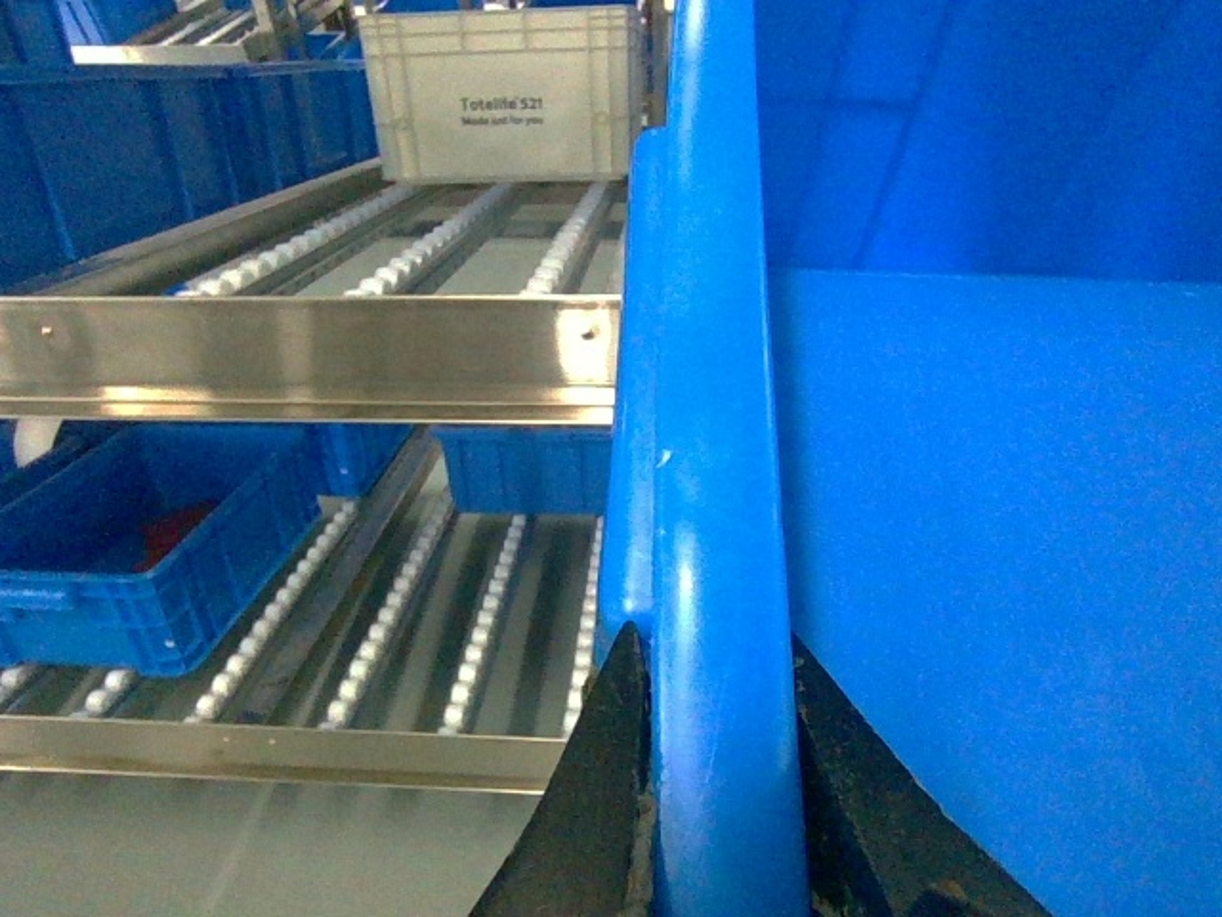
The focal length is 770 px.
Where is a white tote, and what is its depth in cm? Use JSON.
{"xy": [501, 92], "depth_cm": 114.1}
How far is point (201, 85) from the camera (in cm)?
91.1
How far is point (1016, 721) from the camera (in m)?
0.224
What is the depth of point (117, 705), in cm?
100.2
